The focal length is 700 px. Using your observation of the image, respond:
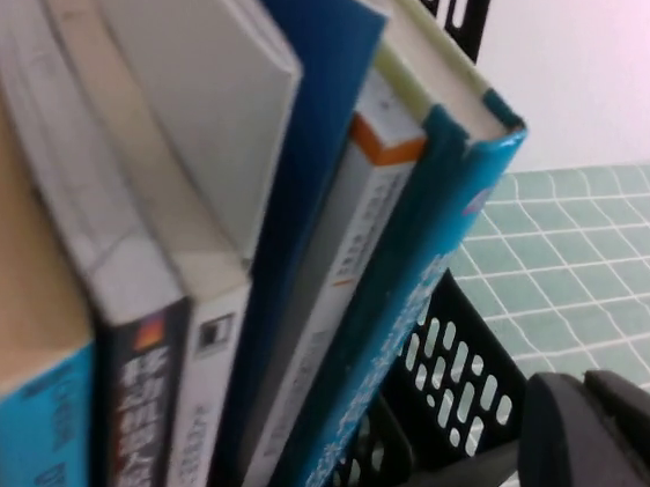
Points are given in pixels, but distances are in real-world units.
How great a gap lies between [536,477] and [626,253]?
0.656m

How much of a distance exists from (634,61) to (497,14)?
0.700 ft

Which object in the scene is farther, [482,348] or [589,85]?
[589,85]

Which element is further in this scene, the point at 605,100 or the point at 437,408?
the point at 605,100

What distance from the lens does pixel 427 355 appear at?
0.485 meters

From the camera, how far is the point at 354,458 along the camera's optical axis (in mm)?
408

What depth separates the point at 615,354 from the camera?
59.0 centimetres

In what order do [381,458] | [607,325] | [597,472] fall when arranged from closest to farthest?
[597,472]
[381,458]
[607,325]

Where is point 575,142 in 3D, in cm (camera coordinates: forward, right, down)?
(74.8, 26.2, -10.6)

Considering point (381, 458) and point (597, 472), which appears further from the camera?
point (381, 458)

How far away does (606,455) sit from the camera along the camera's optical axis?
3.42 inches

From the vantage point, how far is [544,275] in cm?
63.4

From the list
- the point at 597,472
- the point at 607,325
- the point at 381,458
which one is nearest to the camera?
the point at 597,472

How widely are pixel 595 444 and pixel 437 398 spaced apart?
0.385m

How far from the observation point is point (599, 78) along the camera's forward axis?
2.243ft

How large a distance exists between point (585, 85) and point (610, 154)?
0.149m

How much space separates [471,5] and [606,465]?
32.4cm

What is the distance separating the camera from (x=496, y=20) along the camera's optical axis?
559mm

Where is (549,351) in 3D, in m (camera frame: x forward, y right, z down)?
(0.565, 0.178, 0.086)

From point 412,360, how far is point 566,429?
1.311 ft

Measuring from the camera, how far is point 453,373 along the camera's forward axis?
0.471 metres

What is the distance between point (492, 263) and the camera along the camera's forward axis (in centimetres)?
62.3

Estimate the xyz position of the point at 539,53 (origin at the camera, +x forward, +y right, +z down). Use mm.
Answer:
(614, 184, -163)
